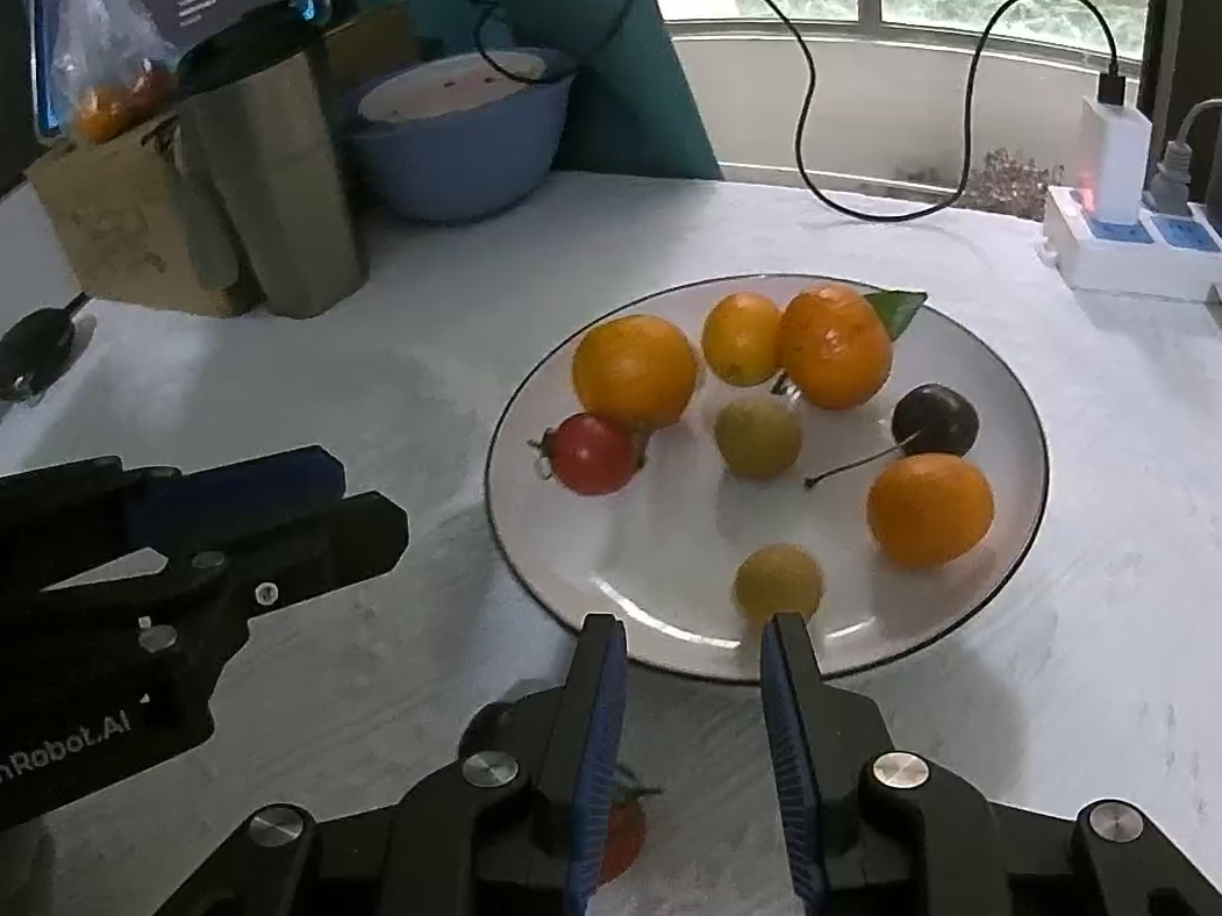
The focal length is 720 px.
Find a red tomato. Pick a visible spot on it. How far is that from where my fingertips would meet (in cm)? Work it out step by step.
Where the fingertips would meet: pixel (697, 642), depth ≈ 12.9 cm
Red tomato: pixel (587, 455), depth ≈ 22.7 cm
Ahead = object depth − fingertip depth = 22.7 − 12.9 = 9.8 cm
Right of the fingertips ≈ -3.4 cm
Down from the fingertips ≈ -3.3 cm
Straight-line distance = √(ahead² + right² + down²) = √(9.8² + (-3.4)² + (-3.3)²) = 10.9 cm
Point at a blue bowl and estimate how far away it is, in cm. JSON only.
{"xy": [452, 140], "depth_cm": 35.4}
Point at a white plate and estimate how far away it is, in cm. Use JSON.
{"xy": [652, 555], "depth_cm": 22.1}
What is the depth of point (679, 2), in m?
1.762
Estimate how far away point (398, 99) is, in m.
0.407
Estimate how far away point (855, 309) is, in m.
0.238
